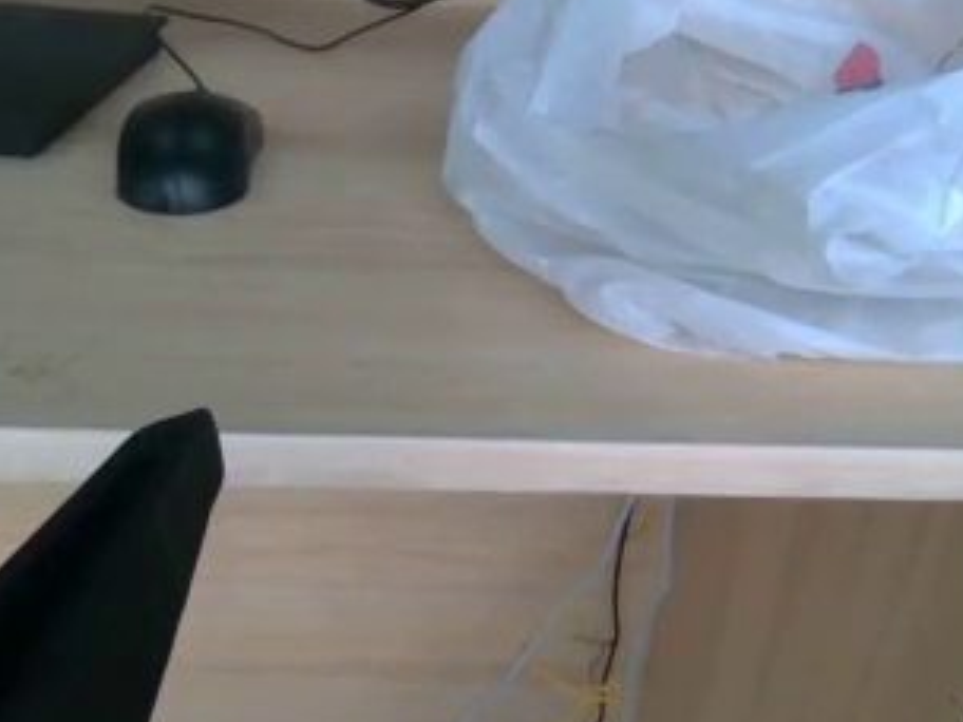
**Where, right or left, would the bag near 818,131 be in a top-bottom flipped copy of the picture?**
Right

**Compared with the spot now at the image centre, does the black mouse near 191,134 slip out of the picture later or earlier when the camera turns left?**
Later

